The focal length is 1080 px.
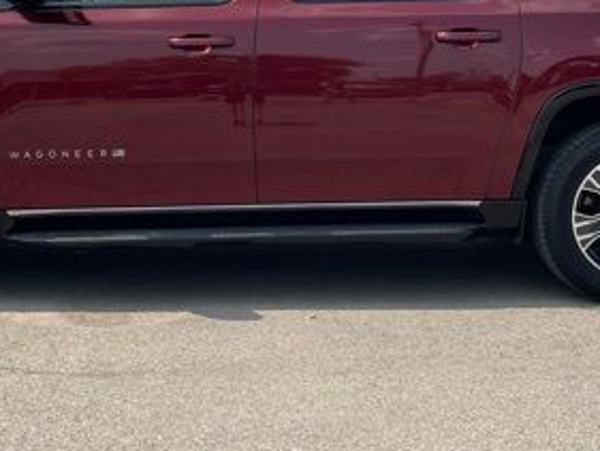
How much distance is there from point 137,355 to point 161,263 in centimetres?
165

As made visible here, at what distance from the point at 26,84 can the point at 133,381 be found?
1.52 m

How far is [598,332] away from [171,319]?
6.07 ft

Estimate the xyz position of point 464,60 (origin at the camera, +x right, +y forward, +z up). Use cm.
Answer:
(75, 489, 75)

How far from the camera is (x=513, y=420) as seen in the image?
3697 millimetres

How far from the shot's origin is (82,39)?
15.6ft

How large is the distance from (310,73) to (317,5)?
321 mm

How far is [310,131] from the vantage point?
488 centimetres

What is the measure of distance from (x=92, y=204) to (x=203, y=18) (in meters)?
0.98

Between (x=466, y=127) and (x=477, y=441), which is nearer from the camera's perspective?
(x=477, y=441)

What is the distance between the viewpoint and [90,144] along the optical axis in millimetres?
4817

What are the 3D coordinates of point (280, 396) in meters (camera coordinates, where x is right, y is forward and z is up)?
(-0.07, 3.89, -0.60)

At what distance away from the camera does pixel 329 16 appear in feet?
15.9

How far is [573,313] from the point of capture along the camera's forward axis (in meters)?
5.04

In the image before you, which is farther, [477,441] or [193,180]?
[193,180]

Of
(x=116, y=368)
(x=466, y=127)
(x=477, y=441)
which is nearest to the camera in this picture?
(x=477, y=441)

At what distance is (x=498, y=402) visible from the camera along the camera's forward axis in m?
3.85

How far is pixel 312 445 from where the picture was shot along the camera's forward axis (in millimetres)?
3470

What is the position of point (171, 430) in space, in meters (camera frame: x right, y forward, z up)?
(-0.42, 3.57, -0.66)

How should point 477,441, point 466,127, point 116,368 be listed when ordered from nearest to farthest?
point 477,441, point 116,368, point 466,127

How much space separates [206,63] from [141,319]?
1.17 meters

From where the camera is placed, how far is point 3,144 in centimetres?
480

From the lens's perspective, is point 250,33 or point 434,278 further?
point 434,278
